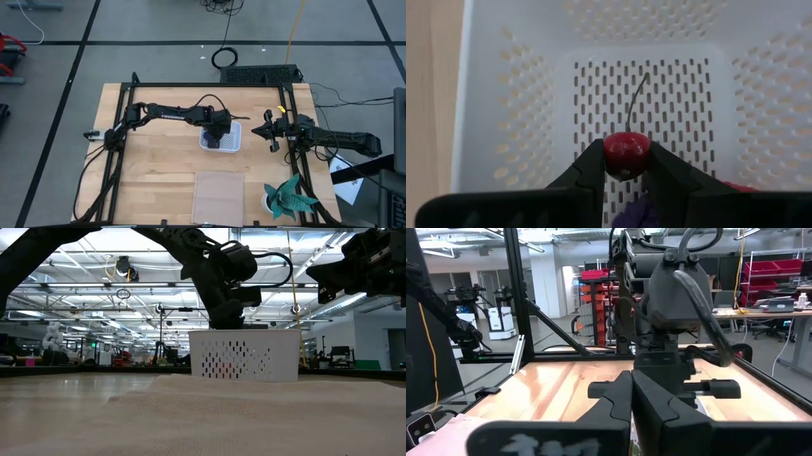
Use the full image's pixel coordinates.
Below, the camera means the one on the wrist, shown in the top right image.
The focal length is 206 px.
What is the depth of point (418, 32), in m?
0.178
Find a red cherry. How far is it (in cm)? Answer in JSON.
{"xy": [626, 152], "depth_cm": 8.9}
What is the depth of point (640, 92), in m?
0.157
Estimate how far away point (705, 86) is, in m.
0.153
